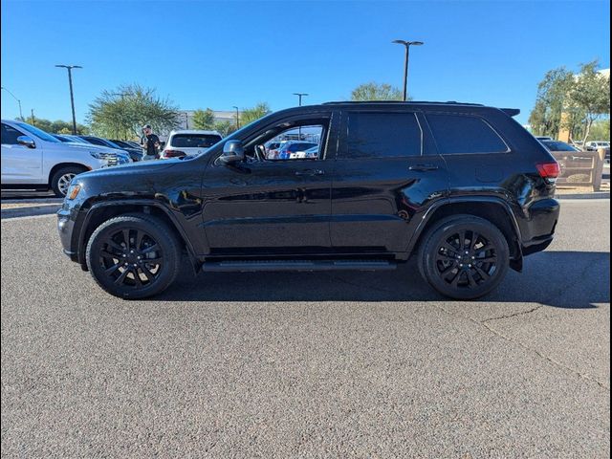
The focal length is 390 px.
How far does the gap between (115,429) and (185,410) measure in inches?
14.1

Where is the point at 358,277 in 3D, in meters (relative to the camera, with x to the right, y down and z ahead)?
(0.59, 0.55, 4.39)

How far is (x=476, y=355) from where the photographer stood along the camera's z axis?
2.80m

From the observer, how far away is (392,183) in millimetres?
3588

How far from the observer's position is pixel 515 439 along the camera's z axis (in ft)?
6.61

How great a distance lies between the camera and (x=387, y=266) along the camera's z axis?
364 centimetres

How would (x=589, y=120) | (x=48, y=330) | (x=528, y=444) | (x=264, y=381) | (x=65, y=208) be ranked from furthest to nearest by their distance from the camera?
(x=589, y=120) → (x=65, y=208) → (x=48, y=330) → (x=264, y=381) → (x=528, y=444)

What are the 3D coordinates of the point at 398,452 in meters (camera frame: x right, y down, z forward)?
(0.46, 1.11, 1.92)

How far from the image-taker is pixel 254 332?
3109 mm

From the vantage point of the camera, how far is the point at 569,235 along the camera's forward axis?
6648 millimetres

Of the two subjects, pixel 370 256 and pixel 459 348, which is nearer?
pixel 459 348

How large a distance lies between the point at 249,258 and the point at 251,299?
0.40m

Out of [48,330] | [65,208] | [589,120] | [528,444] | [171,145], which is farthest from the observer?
[589,120]

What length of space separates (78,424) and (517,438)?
2338 millimetres

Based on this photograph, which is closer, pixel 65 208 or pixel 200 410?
pixel 200 410

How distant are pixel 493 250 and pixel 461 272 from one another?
367 millimetres

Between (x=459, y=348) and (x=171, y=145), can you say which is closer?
(x=459, y=348)

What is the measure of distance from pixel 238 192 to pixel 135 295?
1399mm

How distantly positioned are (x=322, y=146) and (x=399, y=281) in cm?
173

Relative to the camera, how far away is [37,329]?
3.11 meters

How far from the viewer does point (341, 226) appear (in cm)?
364

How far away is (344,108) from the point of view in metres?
3.75

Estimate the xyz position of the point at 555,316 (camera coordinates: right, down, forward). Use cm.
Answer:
(223, 78, 345)
